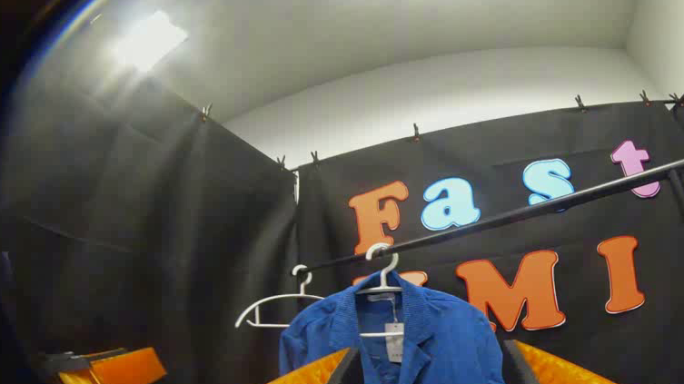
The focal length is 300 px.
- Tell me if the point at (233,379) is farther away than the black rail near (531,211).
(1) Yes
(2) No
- (1)
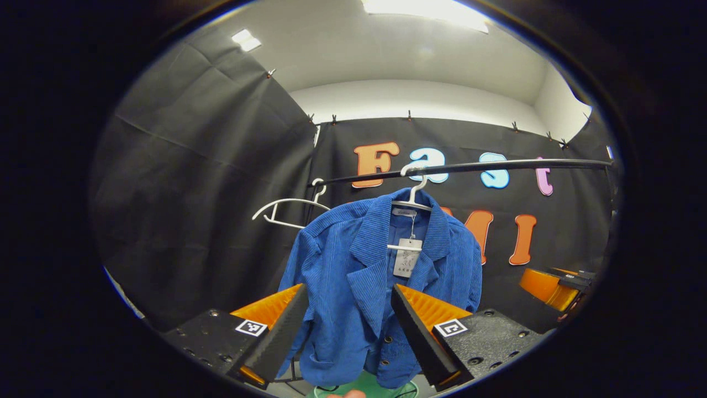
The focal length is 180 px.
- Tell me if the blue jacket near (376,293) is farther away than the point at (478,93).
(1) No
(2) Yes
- (1)
